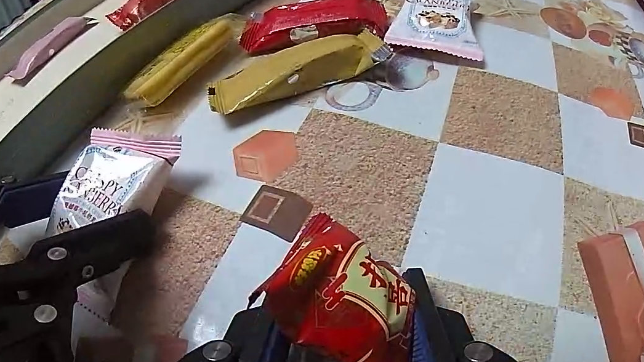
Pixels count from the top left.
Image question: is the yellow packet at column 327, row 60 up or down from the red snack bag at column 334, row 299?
up

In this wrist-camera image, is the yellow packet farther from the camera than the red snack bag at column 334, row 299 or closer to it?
farther

